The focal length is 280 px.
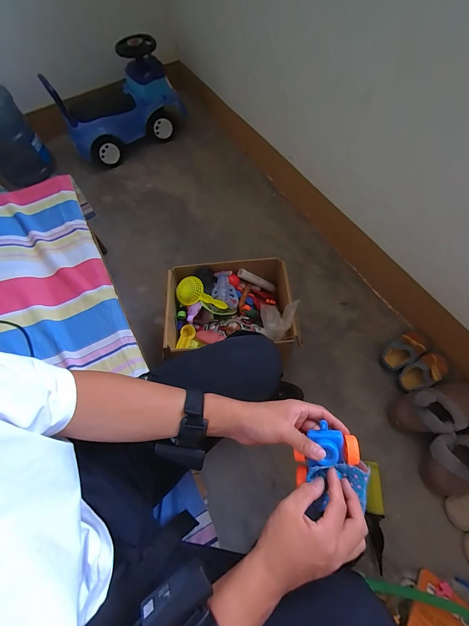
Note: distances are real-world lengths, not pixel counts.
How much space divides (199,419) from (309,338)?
668 mm

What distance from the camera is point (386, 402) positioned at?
842 millimetres

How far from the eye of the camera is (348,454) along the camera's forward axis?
360 millimetres

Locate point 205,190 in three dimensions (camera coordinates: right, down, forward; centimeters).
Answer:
(-13.0, -54.4, 125.0)

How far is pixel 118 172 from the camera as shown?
1.413 meters

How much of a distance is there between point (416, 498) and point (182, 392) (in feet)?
2.490

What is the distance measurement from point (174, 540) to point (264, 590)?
170 mm

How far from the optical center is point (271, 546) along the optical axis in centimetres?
31.4

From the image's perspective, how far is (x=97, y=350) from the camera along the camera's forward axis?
0.641 m

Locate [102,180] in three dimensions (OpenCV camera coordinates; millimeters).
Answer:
(-654, -658, 1399)

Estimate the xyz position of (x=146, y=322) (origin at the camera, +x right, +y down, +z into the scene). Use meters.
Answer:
(-0.333, 0.034, 1.067)

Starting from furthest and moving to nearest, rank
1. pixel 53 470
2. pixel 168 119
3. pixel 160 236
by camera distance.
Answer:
pixel 168 119 → pixel 160 236 → pixel 53 470

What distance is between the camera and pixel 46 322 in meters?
0.665

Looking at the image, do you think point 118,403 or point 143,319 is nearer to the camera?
point 118,403

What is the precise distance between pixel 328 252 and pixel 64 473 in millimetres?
1091

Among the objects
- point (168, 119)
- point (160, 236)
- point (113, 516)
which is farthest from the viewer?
point (168, 119)

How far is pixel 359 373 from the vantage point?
89.4 centimetres

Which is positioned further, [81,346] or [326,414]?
[81,346]

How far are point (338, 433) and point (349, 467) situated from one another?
1.58 inches

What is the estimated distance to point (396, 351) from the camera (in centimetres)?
87.7

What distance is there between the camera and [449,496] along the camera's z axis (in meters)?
0.724

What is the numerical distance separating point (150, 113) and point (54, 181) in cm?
69.8

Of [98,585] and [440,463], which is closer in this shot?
[98,585]
